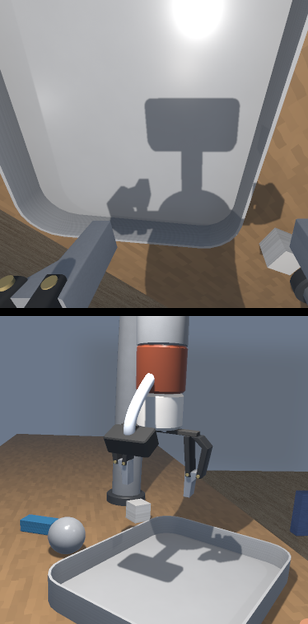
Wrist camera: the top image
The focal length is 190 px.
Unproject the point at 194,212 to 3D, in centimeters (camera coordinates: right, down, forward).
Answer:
(5.4, 7.5, 22.9)

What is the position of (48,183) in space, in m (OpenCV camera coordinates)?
(-0.115, 0.035, 0.250)

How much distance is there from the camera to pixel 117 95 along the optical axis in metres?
0.186

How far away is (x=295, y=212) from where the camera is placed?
203 millimetres

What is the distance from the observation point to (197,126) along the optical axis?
18.1cm

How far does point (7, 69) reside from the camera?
0.649 feet

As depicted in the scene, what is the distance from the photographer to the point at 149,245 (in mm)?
274

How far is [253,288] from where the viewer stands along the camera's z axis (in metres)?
0.282

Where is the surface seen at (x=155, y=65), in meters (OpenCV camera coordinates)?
(0.005, -0.073, 0.167)

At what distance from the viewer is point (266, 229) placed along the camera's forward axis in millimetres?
223

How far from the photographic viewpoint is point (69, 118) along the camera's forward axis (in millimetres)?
206

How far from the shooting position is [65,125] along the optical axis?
21.1cm
